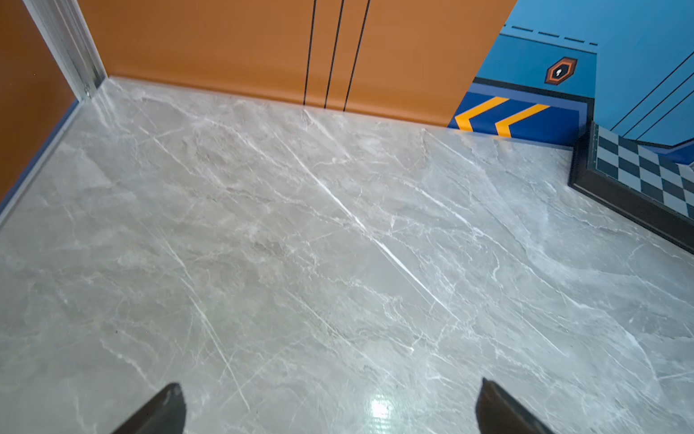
- How far is the spot at (111, 401) away from the spot at (340, 137)?
1. 40 centimetres
2. 89 centimetres
- 1
- How far is the spot at (262, 218) away from the spot at (359, 275)?
1. 3 centimetres
2. 13 centimetres
3. 6 centimetres
- 2
- How far is the spot at (433, 223) away from the spot at (260, 373)?
1. 28 centimetres
2. 58 centimetres
- 1
- How far away from the viewer does the spot at (260, 380) sit?
1. 17 centimetres
2. 27 centimetres
- 2
